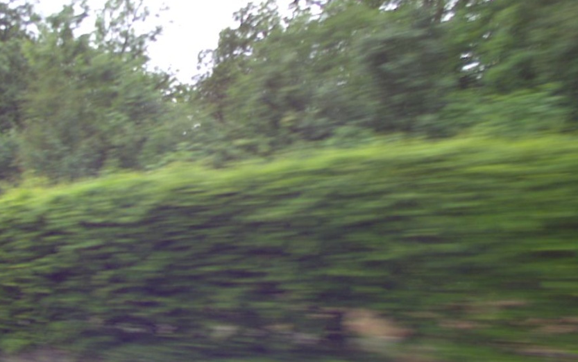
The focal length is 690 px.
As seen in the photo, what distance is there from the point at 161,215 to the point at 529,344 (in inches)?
131

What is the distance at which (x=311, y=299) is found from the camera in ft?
19.4

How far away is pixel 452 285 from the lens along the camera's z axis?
19.7ft

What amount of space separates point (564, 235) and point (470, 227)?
0.58 m

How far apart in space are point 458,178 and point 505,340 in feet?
4.00

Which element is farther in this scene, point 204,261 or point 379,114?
point 379,114

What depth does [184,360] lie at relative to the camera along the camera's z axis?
22.6 feet

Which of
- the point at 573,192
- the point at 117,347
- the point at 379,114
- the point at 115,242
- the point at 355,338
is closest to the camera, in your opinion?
the point at 573,192

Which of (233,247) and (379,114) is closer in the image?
(233,247)

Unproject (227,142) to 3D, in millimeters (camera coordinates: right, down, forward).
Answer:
(-1499, -897, 16817)

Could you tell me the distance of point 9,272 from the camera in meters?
8.18

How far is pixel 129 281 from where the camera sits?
7.08 metres

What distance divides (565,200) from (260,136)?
1186cm

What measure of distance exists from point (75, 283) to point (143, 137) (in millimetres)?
11346

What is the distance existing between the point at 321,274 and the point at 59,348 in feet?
12.4

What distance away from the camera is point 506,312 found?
5.40m

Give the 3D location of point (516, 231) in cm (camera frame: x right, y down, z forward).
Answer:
(154, 36, 528)

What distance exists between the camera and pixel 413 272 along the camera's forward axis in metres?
5.86

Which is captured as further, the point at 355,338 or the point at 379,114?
the point at 379,114

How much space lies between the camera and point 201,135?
19036 mm

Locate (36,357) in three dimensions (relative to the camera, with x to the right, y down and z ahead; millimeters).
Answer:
(-3129, 2122, 8121)

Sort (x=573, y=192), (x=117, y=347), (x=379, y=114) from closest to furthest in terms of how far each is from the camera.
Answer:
(x=573, y=192)
(x=117, y=347)
(x=379, y=114)

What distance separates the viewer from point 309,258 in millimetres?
5994
